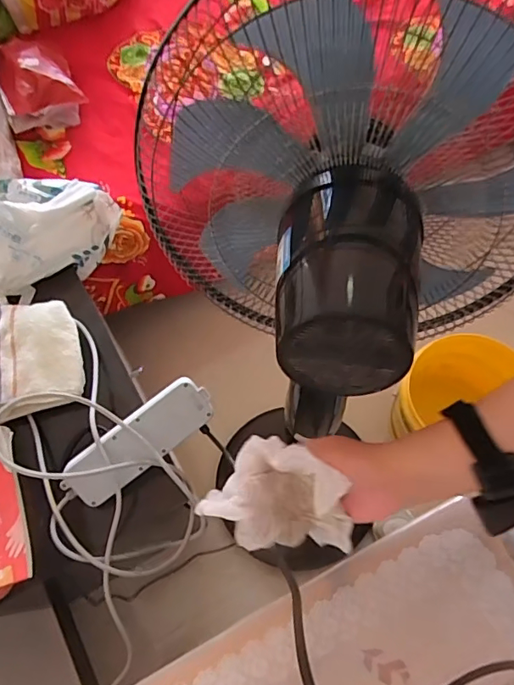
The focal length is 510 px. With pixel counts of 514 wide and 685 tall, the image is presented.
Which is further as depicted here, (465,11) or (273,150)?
(273,150)

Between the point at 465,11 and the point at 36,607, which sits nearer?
the point at 465,11

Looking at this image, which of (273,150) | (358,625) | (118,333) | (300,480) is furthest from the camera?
(118,333)

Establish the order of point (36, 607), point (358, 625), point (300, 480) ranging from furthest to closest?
point (36, 607) > point (358, 625) > point (300, 480)

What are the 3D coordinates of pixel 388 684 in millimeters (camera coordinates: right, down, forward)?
(135, 355, 514)

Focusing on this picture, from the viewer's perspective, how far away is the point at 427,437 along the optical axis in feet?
1.362

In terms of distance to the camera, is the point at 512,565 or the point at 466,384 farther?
the point at 466,384

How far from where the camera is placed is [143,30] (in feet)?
4.025

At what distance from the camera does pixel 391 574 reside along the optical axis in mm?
554

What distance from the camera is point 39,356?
0.784 metres

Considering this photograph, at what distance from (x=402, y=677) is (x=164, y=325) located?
0.919 m

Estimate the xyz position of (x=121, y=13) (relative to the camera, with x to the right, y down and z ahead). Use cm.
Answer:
(-31.7, -76.3, 123.5)

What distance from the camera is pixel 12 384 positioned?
2.501 ft

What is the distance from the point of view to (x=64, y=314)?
821 mm

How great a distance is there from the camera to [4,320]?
801 millimetres

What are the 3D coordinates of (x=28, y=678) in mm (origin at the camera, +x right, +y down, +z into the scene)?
(-414, 610, 884)

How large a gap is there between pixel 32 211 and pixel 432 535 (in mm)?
763

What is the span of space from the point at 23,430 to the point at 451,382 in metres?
0.893

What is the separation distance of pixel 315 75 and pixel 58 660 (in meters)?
1.066

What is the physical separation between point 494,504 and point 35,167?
3.431ft

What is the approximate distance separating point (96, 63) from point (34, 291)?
60.5 cm

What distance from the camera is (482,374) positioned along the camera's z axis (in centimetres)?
115.4

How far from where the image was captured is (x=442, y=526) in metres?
0.570
